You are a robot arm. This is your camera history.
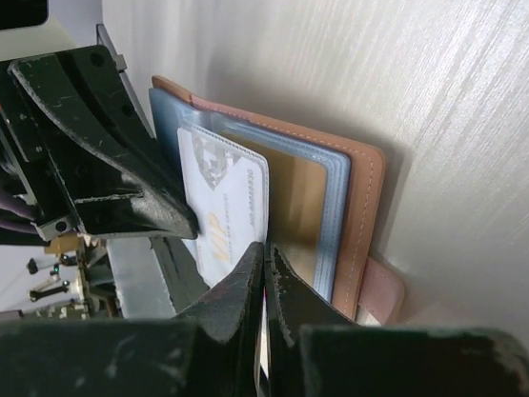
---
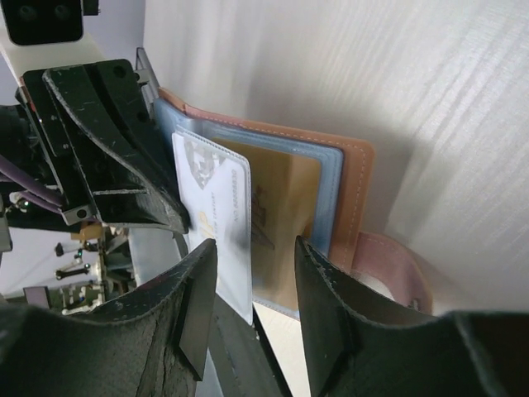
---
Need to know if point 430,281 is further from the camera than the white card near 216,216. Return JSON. {"value": false}
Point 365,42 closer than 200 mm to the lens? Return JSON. {"value": true}
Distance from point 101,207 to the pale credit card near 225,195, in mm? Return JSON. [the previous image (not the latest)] {"value_mm": 98}
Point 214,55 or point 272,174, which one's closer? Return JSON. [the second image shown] {"value": "point 272,174"}
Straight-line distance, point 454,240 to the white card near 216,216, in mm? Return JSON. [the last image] {"value_mm": 98}
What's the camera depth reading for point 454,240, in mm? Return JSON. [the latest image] {"value_mm": 115}
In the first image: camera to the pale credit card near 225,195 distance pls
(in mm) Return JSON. {"value_mm": 159}
